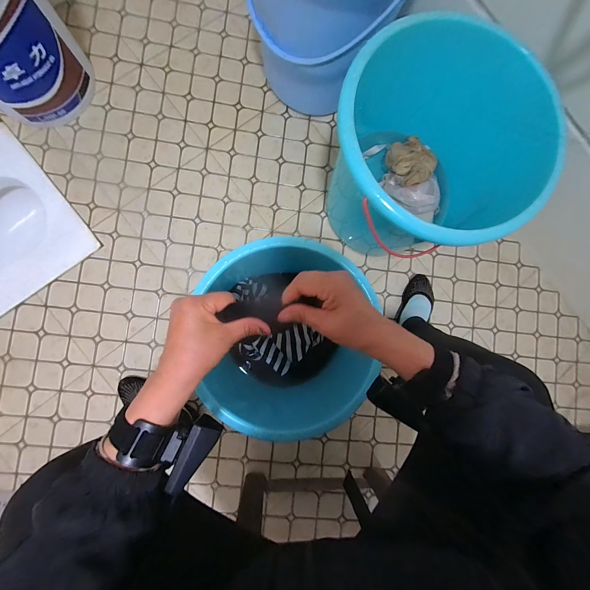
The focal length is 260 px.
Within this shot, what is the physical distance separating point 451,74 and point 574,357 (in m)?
0.92

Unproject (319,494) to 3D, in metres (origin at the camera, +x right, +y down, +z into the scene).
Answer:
(0.071, 0.571, 0.742)

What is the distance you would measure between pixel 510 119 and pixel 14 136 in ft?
3.96

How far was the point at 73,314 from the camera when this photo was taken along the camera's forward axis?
707mm

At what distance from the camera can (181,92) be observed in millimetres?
752

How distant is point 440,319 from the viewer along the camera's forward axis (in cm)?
77.8

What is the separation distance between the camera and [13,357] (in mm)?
703

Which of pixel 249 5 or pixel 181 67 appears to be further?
pixel 181 67

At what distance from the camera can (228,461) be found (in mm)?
721

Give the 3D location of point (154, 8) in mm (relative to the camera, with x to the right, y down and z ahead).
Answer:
(-405, -823, 746)

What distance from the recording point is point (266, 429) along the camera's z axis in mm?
426

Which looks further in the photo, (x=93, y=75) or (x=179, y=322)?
(x=93, y=75)

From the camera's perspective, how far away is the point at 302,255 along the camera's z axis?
585mm

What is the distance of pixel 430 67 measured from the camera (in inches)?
20.91

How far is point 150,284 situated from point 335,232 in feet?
1.79

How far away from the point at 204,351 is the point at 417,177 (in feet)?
2.17

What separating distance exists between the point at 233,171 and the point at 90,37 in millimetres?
540

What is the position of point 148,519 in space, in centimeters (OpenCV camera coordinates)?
(-13.4, 20.5, 23.7)

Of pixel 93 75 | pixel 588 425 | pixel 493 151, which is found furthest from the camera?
pixel 588 425

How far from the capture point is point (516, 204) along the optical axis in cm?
51.7

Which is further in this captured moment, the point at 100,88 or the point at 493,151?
the point at 100,88

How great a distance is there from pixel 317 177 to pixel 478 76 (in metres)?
0.40

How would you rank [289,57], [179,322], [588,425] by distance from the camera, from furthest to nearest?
[588,425], [289,57], [179,322]
